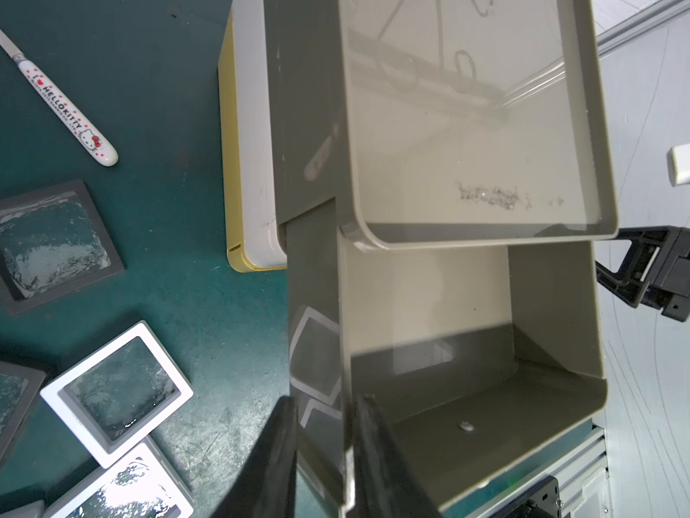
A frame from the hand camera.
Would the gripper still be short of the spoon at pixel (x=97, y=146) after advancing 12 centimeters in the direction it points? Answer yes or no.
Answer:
Yes.
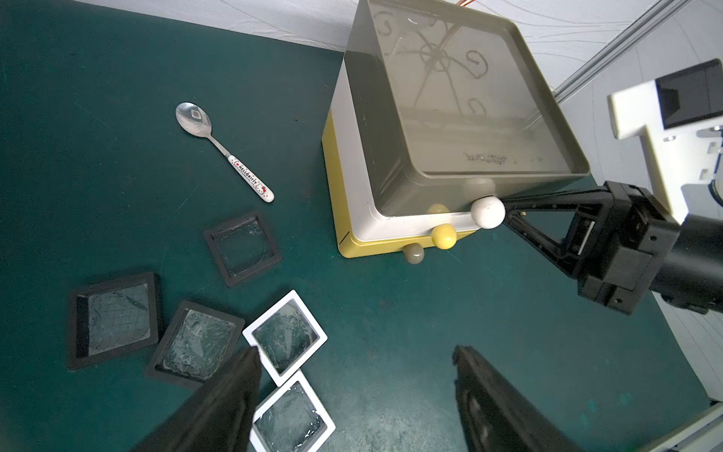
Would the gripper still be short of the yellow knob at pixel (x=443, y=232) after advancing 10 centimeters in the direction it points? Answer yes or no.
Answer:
Yes.
